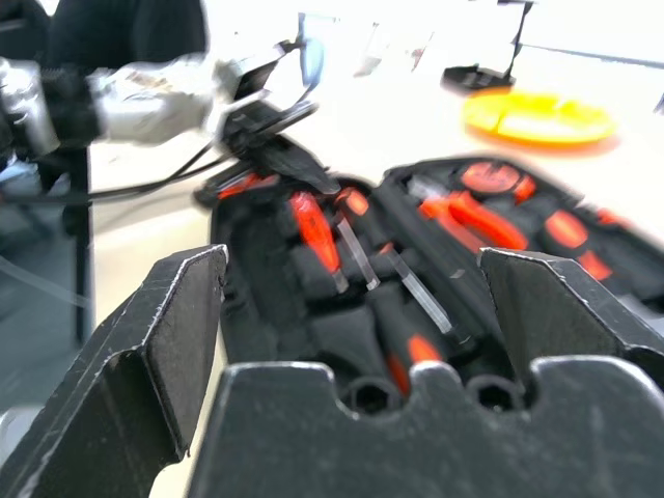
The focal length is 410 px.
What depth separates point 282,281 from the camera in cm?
27.9

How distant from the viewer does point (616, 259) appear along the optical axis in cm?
27.8

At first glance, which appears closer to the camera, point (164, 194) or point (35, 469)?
point (35, 469)

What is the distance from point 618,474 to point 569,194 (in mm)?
355

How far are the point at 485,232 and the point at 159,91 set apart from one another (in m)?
0.291

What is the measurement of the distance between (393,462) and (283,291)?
234mm

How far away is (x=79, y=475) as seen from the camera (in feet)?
0.170

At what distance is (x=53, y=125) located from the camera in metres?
0.321

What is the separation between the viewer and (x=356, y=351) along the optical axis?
0.217 meters

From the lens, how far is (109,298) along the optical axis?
0.285m

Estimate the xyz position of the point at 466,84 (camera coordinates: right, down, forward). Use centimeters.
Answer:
(24.5, -28.3, 72.5)

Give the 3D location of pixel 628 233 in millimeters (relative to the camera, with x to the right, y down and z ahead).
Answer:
(217, -7, 295)

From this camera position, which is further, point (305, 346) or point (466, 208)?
point (466, 208)

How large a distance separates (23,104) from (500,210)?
0.375 metres

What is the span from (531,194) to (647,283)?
0.118 metres

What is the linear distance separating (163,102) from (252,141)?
8.8cm

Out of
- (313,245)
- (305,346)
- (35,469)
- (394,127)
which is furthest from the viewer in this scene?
(394,127)

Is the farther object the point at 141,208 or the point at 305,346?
the point at 141,208

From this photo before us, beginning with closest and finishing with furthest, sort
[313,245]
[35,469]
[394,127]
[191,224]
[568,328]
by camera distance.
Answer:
[35,469] < [568,328] < [313,245] < [191,224] < [394,127]

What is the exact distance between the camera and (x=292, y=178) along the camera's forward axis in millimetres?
358

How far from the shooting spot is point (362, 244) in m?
0.300

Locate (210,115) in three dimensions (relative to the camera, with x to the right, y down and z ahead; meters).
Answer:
(-0.107, -0.116, 0.370)

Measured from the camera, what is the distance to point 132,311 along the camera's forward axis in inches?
2.55
